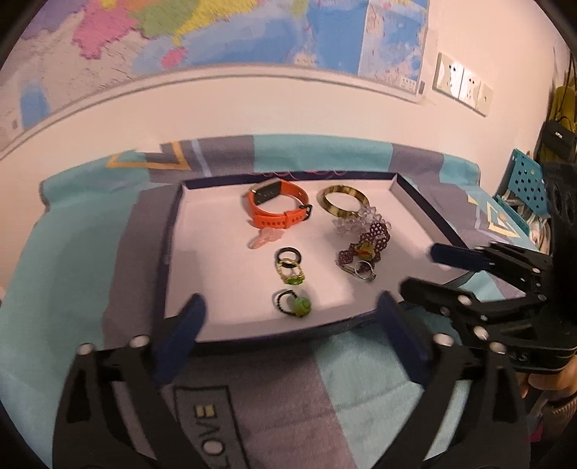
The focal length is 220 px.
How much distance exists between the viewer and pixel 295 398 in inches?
4.48

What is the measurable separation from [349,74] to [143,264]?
1.222 feet

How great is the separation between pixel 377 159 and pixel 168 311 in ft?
1.269

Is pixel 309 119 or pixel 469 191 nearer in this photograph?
pixel 309 119

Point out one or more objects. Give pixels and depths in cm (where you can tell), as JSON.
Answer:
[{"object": "tortoiseshell bangle", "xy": [339, 188]}, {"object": "green stone", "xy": [294, 280], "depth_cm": 17.6}, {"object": "pink clip", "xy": [265, 240], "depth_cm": 20.9}, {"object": "orange watch", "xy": [278, 209]}, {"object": "black ring", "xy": [289, 249]}, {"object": "clear bead bracelet", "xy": [355, 224]}]

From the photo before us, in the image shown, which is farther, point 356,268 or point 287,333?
point 356,268

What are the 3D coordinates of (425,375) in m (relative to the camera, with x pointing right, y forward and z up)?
(0.049, 0.057, -0.052)

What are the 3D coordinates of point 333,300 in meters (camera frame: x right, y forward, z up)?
(0.035, 0.171, -0.054)

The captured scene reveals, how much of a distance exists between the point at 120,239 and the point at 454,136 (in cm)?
65.6

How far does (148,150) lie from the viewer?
26.4 centimetres

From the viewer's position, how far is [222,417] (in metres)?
0.098

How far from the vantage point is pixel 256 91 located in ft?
0.876

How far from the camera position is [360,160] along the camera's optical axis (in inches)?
14.15

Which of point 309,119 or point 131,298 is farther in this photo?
point 309,119

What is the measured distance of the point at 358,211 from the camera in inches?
9.28

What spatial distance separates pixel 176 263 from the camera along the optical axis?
0.586 feet

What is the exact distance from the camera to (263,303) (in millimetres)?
163

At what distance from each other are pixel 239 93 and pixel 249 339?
302 mm
